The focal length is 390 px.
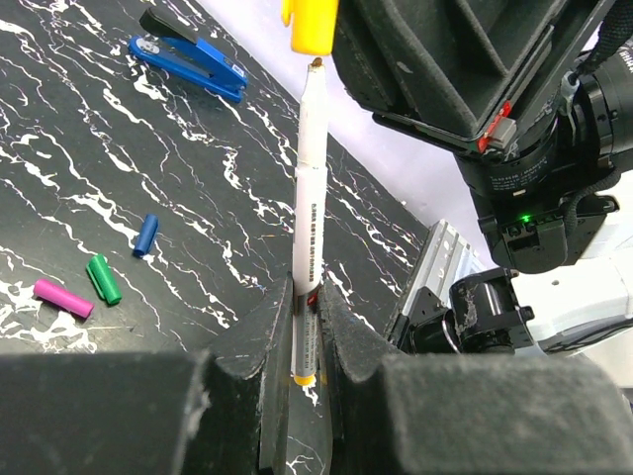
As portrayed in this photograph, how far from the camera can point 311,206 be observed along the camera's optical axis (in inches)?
4.82

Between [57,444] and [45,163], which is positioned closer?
[57,444]

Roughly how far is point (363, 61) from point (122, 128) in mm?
360

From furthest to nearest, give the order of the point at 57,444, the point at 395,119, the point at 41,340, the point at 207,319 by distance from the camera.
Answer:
1. the point at 207,319
2. the point at 41,340
3. the point at 395,119
4. the point at 57,444

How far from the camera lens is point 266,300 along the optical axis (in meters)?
0.12

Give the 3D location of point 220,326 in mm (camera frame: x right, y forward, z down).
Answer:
(-82, 356, 79)

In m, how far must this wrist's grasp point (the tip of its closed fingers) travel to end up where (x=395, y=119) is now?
0.08

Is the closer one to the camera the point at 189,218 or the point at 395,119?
the point at 395,119

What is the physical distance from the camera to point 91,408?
31mm

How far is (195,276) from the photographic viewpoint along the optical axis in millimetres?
368

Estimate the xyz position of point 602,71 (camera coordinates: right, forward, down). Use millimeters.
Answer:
(145, 190, -83)

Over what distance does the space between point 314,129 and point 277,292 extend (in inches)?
2.07

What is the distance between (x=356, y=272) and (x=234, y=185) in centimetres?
18.8

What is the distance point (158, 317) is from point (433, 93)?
0.944 ft

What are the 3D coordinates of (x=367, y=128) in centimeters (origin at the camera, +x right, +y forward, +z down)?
(9.8, 65.5, -18.9)

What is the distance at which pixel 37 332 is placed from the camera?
0.27m

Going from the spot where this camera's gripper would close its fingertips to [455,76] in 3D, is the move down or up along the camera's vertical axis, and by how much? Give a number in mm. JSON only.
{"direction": "up", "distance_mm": 76}

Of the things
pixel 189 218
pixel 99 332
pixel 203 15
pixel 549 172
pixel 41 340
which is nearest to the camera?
pixel 549 172

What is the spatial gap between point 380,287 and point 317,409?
0.20m

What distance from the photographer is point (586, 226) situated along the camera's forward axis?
24.4cm

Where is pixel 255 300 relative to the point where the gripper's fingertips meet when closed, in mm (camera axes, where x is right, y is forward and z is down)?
(-53, 244, 42)

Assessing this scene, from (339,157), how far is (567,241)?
0.41 meters

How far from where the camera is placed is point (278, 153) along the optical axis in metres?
0.54

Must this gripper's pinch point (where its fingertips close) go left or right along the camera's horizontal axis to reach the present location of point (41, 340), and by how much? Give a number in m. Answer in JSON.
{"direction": "left", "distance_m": 0.188}

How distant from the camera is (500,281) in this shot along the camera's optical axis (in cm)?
39.7

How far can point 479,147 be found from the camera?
0.14 metres

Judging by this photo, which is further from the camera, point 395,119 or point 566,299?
point 566,299
